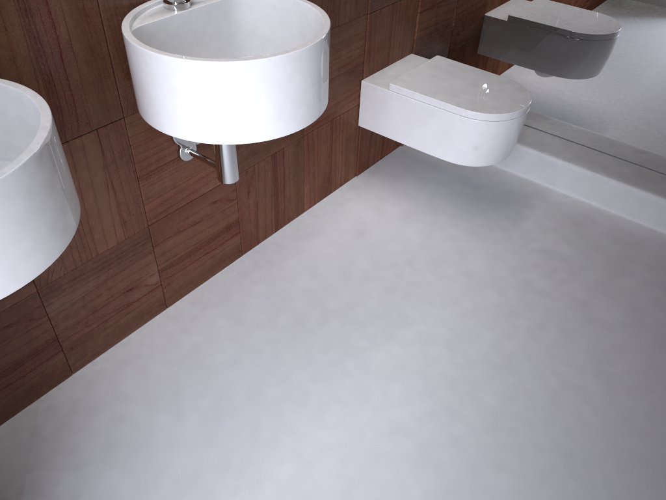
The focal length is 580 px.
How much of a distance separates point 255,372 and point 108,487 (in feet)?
1.47

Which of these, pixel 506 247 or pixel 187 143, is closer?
pixel 187 143

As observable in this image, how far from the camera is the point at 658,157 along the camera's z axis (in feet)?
7.01

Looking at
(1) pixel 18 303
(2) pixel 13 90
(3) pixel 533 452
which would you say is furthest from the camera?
(3) pixel 533 452

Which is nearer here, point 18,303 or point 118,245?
point 18,303

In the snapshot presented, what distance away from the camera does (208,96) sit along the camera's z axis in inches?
41.5

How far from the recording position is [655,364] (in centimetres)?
164

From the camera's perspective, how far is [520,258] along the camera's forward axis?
197 centimetres

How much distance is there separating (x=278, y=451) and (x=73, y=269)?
0.66 metres

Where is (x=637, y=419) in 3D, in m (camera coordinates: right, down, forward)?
(0.79, 0.44, 1.50)

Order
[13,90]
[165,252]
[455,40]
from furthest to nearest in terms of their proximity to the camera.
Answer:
[455,40]
[165,252]
[13,90]

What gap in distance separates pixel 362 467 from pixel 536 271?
3.04 feet

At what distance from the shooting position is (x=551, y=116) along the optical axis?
2313mm

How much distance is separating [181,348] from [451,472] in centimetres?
79

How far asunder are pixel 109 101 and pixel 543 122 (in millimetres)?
1737

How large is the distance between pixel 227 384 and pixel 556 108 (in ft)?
5.45

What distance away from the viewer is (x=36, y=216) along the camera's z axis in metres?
0.80

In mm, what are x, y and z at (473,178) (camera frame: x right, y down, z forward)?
(566, -290, 2329)

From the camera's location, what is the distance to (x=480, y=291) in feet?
6.03

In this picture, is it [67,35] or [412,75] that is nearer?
[67,35]

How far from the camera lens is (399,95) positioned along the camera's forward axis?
196cm

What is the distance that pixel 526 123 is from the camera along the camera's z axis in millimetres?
2397

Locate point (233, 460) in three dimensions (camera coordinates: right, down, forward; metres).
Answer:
(-0.24, 0.50, 1.38)
